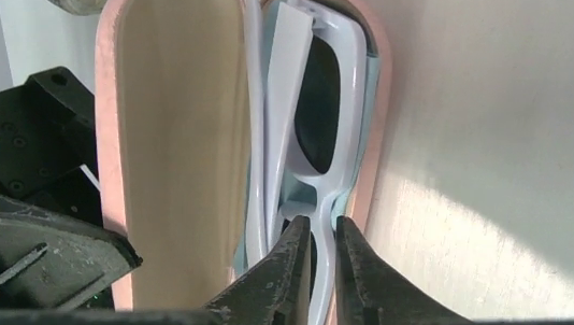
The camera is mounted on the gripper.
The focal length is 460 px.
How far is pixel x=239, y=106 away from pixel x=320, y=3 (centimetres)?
5.6
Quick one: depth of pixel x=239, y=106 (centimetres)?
18.8
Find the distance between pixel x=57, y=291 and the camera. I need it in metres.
0.178
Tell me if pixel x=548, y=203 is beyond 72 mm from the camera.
Yes.
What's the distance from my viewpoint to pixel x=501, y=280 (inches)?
5.6
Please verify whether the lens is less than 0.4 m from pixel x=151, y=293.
Yes.
